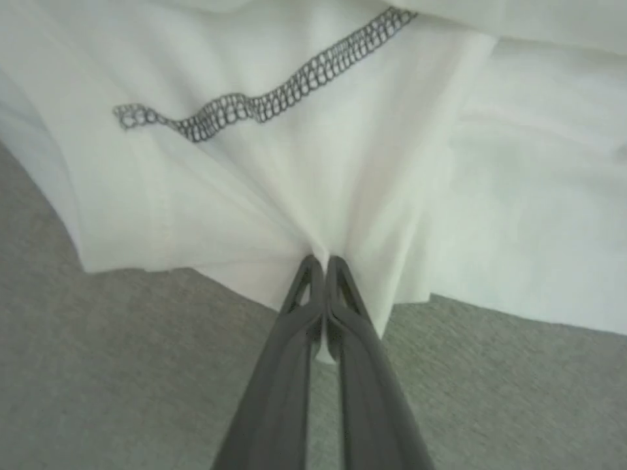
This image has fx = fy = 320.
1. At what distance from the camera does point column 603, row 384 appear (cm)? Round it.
That's 12 cm.
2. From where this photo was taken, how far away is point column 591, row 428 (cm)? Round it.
Close to 13 cm.
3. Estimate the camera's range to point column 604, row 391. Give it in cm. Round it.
Estimated at 12 cm.
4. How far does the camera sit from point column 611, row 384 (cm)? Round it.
About 12 cm.
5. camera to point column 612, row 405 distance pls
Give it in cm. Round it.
The depth is 13 cm.
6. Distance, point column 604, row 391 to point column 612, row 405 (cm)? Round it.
Somewhere around 1 cm.
